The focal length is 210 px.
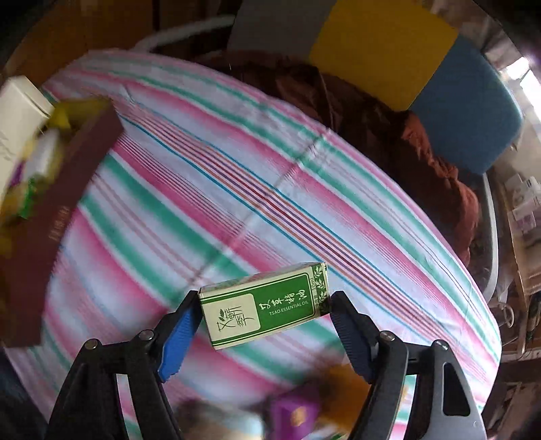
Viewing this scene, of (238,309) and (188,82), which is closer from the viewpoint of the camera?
(238,309)

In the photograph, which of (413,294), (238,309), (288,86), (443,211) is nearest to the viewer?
(238,309)

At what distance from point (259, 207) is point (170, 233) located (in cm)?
8.1

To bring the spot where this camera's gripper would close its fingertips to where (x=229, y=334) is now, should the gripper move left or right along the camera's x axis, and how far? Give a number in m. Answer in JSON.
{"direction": "left", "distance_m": 0.019}

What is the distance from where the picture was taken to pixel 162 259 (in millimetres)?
153

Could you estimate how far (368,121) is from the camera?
0.415 metres

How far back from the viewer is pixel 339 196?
0.206 meters

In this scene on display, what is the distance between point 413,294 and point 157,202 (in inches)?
11.22

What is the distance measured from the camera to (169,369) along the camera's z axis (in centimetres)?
6.5

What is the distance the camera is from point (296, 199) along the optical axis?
19.4 centimetres

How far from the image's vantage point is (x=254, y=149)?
0.204 metres

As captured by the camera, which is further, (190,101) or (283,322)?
(190,101)

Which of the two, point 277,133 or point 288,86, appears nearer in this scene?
point 277,133

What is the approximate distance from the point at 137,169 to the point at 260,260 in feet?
0.499

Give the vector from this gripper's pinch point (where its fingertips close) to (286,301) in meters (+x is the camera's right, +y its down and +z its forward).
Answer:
(0.010, -0.003, -0.025)

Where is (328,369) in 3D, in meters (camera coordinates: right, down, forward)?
(0.055, 0.117, 0.150)

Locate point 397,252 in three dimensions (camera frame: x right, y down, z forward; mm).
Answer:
(149, 18, 201)

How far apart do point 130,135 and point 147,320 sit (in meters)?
0.201

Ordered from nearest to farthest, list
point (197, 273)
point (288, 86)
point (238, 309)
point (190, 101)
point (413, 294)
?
point (238, 309)
point (197, 273)
point (413, 294)
point (190, 101)
point (288, 86)

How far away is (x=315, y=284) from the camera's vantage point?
0.358ft

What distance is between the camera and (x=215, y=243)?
0.166m

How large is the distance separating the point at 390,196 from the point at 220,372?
263mm

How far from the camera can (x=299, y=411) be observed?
102 millimetres

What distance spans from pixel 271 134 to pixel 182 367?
0.801 ft

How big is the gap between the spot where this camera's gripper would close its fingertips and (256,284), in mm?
31

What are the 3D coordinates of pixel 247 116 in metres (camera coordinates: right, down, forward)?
(-0.022, -0.144, 0.220)

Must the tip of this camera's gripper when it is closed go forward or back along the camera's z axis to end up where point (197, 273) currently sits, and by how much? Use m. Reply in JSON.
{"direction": "forward", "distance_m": 0.026}
